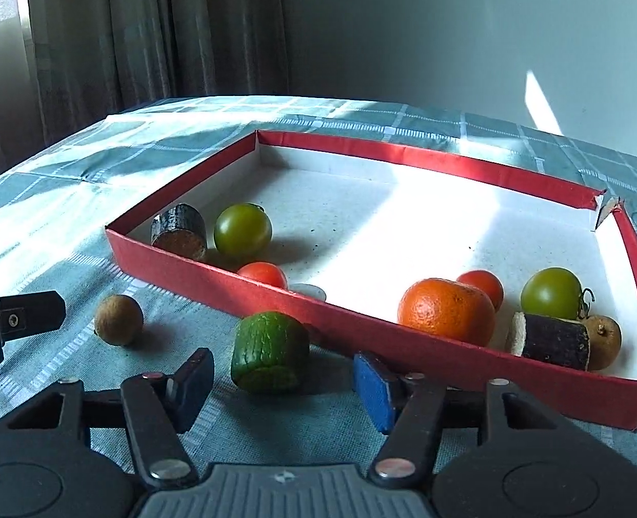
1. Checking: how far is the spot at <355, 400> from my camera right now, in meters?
Relative to the camera, the spot at <355, 400> sits at a depth of 0.154 meters.
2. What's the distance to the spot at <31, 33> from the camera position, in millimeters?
From where the picture was taken, the spot at <31, 33> is about 545 millimeters away.
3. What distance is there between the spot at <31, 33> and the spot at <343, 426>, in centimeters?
Going straight from the spot at <31, 33> to the spot at <343, 426> covers 92.3 centimeters.
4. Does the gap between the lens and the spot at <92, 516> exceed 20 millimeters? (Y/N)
Y.
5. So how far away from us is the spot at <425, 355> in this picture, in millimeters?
Along the camera's viewing axis, the spot at <425, 355> is 147 millimeters out.
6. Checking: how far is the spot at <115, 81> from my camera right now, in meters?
From the lens, the spot at <115, 81> is about 0.782 meters away.
